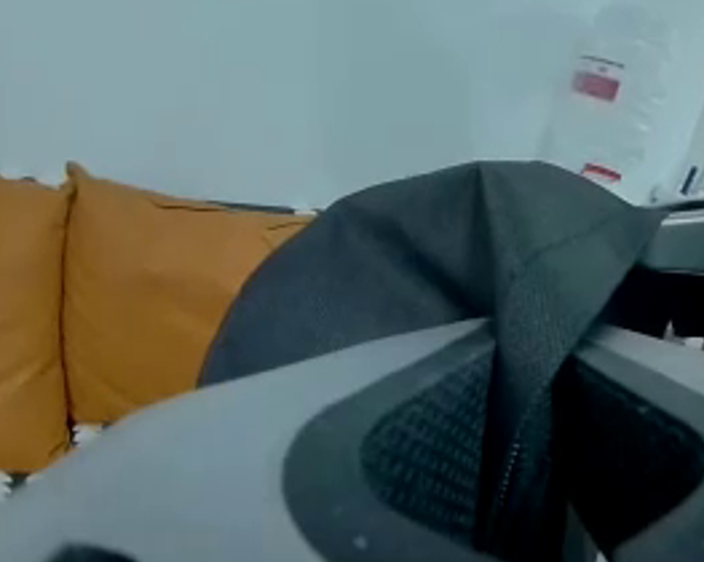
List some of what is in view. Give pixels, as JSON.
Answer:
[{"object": "backpack", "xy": [443, 242]}]

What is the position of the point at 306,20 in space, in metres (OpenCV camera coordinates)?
(-0.111, -0.442, 0.644)

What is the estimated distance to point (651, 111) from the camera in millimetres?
710

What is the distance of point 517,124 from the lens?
945mm

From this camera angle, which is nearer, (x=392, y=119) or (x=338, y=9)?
(x=338, y=9)

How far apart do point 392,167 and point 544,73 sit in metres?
0.50

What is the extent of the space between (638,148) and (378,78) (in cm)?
65.9

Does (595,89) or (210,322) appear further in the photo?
(595,89)

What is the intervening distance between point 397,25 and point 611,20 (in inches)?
21.45

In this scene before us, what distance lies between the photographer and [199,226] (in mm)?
645

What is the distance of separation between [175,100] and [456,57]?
1.863 ft

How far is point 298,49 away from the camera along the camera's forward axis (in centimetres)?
67.2

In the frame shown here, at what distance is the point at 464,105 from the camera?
2.800 ft

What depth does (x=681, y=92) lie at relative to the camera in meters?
1.19

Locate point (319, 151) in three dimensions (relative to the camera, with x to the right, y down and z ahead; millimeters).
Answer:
(-72, -248, 805)

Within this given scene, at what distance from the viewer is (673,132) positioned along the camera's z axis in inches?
51.75

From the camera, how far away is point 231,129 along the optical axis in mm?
724
